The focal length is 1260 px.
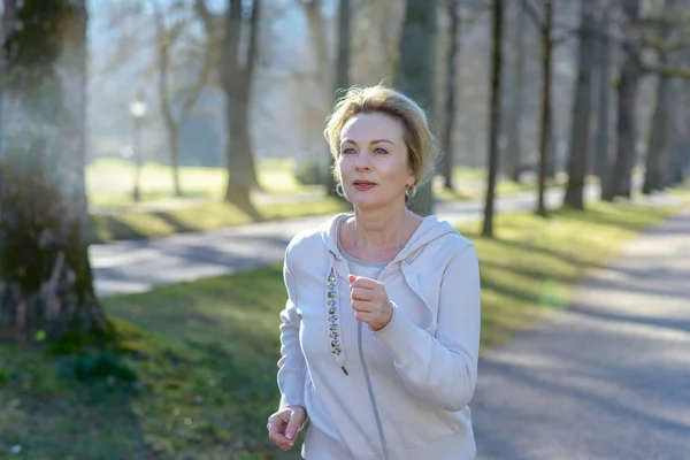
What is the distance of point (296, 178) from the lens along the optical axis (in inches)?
2430

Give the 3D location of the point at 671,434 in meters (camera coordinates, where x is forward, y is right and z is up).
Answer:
(7.62, 1.96, -1.23)

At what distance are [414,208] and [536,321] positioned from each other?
67.0 inches

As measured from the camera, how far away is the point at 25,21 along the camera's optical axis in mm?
8602

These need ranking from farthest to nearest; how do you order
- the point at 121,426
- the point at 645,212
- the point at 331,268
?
the point at 645,212
the point at 121,426
the point at 331,268

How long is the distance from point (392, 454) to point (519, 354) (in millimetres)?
7531

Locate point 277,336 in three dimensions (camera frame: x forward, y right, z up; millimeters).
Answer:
(10625, -565, -894)

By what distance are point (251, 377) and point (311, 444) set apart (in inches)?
210

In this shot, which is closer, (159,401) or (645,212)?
(159,401)

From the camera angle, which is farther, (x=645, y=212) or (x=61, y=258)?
(x=645, y=212)

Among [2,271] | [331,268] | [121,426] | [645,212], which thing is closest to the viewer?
[331,268]

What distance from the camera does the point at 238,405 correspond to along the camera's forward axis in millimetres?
7926

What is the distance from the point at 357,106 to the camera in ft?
10.9

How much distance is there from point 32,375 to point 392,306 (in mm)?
5262

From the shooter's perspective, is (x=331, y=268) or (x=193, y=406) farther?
(x=193, y=406)

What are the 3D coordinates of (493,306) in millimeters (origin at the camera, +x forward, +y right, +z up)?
(13742, 1618, -831)

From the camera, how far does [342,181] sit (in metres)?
3.33

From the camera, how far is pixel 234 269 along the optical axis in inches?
737

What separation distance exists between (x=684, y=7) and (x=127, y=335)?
41.5 metres

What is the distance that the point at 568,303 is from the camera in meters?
14.6

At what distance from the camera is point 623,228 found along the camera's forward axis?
1121 inches

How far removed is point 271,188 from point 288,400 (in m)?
51.2

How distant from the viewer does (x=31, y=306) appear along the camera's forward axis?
8.49m
